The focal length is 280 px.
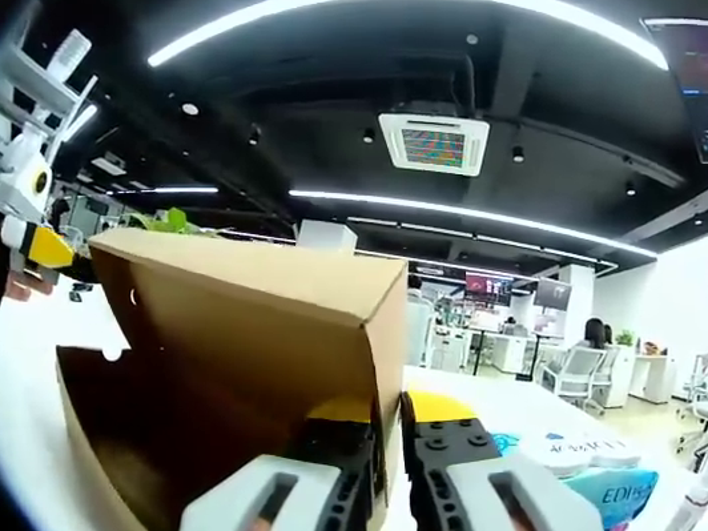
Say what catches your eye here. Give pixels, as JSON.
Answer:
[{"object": "blue tissue pack", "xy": [592, 479]}]

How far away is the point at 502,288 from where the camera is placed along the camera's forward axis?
3116 mm

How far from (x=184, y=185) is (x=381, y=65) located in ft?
14.494

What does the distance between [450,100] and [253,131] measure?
234.0 centimetres

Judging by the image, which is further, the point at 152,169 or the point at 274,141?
the point at 152,169

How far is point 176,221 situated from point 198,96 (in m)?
2.896

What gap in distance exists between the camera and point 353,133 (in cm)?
293.1

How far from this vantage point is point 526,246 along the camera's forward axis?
15.131ft

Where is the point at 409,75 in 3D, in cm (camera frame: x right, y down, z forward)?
(43.4, -164.6, 198.0)

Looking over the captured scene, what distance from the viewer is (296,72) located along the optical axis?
2131 mm

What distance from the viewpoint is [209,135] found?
3182mm

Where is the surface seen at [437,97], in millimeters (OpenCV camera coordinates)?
(728, -1549, 2163)

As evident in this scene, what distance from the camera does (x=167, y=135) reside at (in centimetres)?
316.7

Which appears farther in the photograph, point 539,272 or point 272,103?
point 539,272

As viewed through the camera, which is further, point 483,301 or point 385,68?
point 483,301

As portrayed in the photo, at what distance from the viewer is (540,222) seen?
3751 millimetres

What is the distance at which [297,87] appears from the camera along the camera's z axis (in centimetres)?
230.7

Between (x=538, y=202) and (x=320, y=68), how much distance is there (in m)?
3.335
